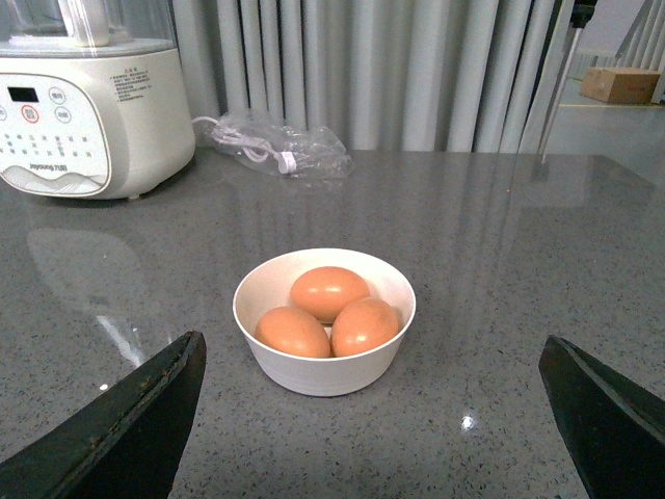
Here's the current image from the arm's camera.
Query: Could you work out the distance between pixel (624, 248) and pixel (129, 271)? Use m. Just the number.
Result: 0.497
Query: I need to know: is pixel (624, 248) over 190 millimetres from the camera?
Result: yes
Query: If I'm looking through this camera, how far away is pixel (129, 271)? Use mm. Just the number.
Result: 386
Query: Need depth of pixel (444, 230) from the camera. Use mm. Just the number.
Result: 463
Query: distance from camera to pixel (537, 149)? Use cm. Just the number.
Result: 72.0
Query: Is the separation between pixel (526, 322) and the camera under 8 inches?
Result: no
